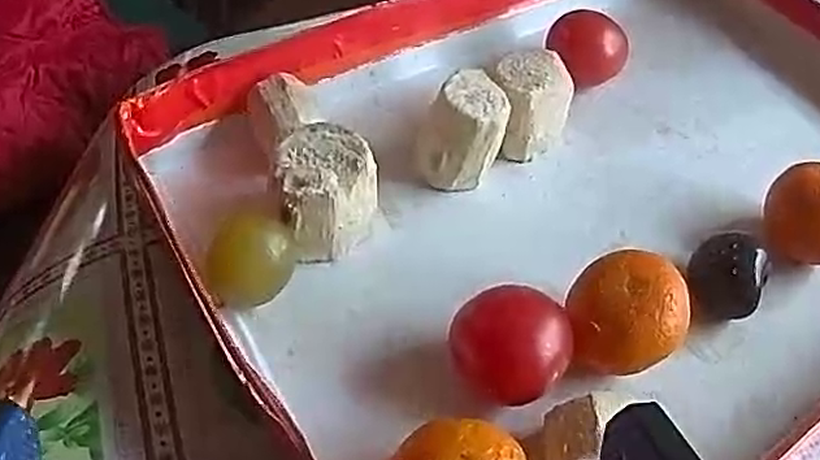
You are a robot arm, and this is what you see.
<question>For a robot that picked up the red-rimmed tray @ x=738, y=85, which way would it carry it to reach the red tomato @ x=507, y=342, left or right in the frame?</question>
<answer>Left</answer>
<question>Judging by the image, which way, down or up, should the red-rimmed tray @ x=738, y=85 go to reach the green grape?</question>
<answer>Down</answer>
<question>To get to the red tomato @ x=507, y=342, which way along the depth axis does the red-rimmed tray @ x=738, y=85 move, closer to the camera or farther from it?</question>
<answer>Closer</answer>
